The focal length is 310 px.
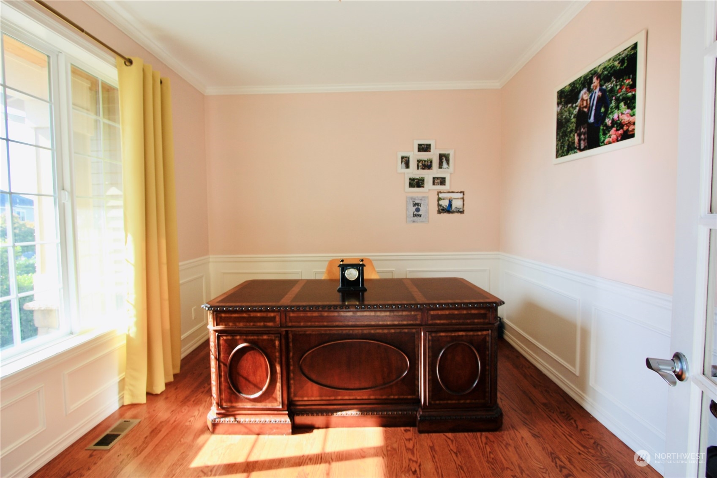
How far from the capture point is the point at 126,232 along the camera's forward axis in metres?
2.29

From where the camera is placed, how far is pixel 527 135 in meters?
3.02

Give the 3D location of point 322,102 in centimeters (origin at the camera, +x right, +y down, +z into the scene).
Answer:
(-43, -160, 362)

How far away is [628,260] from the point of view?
1.90 metres

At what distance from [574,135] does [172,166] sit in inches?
130

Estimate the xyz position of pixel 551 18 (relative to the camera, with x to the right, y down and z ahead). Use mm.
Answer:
(1515, -1731, 2422)

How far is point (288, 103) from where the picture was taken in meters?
3.62

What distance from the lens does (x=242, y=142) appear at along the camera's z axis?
366cm

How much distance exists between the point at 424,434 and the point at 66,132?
10.2ft

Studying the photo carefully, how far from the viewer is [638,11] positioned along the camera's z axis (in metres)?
1.78

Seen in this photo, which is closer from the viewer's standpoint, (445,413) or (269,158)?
(445,413)

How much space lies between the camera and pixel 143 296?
7.69 ft

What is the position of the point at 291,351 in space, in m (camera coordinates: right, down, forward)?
(-0.43, 0.72, 1.97)

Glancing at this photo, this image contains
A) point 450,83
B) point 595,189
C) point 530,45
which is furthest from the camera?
point 450,83

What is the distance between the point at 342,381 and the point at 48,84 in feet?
8.92

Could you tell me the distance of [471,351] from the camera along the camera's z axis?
1.95m

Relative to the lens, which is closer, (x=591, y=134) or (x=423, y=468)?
(x=423, y=468)

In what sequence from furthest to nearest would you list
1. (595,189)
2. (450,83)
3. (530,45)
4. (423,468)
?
(450,83) > (530,45) > (595,189) > (423,468)

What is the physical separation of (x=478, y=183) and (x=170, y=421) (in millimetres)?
3650

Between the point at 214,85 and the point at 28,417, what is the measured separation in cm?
331

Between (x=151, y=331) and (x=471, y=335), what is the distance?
7.83 ft

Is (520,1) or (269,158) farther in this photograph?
(269,158)

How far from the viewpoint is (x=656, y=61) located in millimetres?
1679
